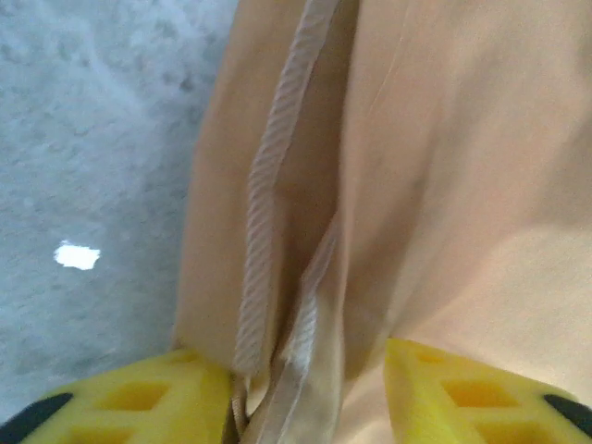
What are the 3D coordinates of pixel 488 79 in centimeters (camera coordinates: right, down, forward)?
(4.2, -3.2, 8.0)

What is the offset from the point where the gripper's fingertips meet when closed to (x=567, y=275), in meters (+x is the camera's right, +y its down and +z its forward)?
(0.074, -0.020, 0.009)

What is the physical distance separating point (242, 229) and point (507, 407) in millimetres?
56

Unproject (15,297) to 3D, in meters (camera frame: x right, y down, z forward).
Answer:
(-0.061, 0.016, 0.076)

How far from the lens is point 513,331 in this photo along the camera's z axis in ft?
0.337

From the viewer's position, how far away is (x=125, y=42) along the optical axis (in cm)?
6.6

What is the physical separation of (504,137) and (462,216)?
0.021 m

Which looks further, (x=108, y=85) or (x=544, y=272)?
(x=544, y=272)

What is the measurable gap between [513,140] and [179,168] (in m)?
0.077

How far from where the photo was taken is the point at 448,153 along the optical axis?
0.082 m

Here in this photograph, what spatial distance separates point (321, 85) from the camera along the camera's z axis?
71 mm

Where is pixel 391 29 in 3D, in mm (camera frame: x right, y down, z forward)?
(19, -40, 74)

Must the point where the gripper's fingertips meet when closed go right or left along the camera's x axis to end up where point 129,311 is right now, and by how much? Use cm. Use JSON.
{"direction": "left", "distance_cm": 4.1}

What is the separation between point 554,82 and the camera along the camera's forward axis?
8.4cm

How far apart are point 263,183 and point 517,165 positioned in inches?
2.48

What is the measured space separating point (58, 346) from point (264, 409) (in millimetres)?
49

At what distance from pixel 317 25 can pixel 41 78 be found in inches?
2.05

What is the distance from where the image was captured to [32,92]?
6.6 centimetres

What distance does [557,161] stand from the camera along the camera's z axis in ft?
0.296

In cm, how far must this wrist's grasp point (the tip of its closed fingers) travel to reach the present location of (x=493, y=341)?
5.4

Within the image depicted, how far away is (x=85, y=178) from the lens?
0.072 metres

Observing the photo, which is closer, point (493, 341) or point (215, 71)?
point (215, 71)

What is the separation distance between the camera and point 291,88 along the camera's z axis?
70 millimetres
